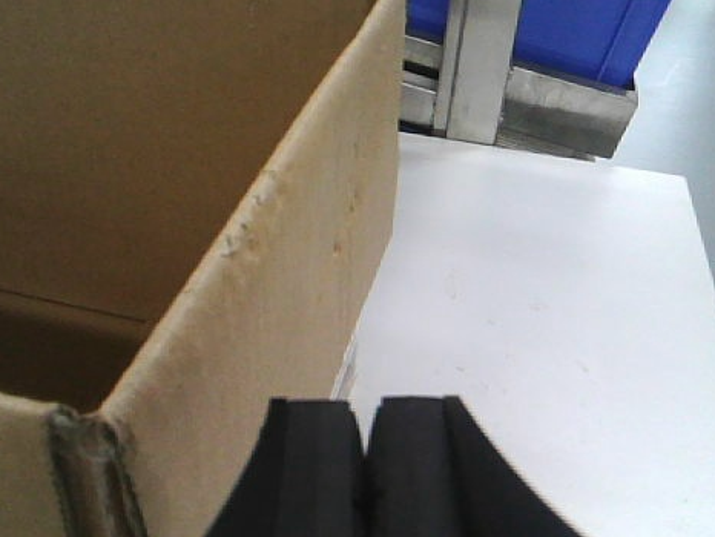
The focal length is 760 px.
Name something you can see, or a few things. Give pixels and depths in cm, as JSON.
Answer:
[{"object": "box", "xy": [94, 129], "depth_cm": 41.0}, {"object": "white table", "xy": [557, 316], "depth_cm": 57.5}, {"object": "metal post", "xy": [488, 9], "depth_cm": 69.3}]

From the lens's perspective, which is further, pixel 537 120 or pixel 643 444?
pixel 537 120

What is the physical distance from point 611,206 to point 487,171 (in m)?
0.120

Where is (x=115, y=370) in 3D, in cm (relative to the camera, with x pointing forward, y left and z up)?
(46.5, 14.7, -6.2)

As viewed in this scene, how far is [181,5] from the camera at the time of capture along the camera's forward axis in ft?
1.174

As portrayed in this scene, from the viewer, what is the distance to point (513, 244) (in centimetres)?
64.3

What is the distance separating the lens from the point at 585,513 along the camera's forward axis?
0.442m

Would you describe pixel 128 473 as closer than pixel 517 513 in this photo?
No

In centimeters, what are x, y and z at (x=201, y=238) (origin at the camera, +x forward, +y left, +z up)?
(43.9, 9.1, 1.8)

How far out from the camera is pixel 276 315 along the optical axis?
0.705 ft

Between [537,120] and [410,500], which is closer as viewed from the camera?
[410,500]

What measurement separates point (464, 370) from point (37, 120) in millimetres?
311

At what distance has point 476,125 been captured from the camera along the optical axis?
2.519 feet

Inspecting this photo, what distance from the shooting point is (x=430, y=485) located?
9.0cm

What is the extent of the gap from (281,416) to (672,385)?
18.98 inches

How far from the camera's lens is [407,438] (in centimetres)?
9.8

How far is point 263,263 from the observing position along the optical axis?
19.3 centimetres

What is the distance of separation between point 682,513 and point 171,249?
335 mm
